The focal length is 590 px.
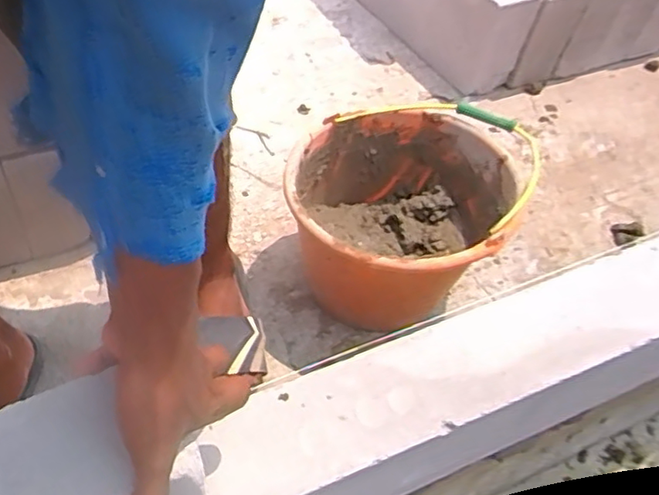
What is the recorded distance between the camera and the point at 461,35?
4.261 ft

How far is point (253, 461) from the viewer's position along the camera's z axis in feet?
1.644

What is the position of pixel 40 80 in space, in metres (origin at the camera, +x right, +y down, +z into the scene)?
(-0.145, -0.085, 0.276)

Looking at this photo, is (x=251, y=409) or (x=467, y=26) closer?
(x=251, y=409)

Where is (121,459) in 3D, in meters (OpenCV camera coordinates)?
(-0.135, 0.139, 0.365)

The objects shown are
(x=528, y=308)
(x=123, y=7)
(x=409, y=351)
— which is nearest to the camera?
(x=123, y=7)

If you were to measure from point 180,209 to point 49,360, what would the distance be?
23.56 inches

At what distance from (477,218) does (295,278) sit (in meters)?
0.274

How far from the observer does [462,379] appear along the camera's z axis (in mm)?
598

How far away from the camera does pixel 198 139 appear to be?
0.269m

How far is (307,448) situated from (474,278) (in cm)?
54.5

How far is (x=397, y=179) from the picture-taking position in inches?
38.13

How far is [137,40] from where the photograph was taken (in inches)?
9.04

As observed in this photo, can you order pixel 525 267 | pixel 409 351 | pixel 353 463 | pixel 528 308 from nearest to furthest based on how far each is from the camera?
pixel 353 463 < pixel 409 351 < pixel 528 308 < pixel 525 267

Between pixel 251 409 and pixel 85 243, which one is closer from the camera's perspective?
pixel 251 409

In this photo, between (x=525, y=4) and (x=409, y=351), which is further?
(x=525, y=4)

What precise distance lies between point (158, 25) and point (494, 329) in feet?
1.699

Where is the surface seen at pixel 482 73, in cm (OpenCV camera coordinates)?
(29.2, -35.0, 129.7)

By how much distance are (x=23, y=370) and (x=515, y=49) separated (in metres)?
1.097

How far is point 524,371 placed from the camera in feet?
2.020

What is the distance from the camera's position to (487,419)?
0.589 meters

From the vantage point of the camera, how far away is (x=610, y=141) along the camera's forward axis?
1284 mm

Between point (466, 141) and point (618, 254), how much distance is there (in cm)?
25.4
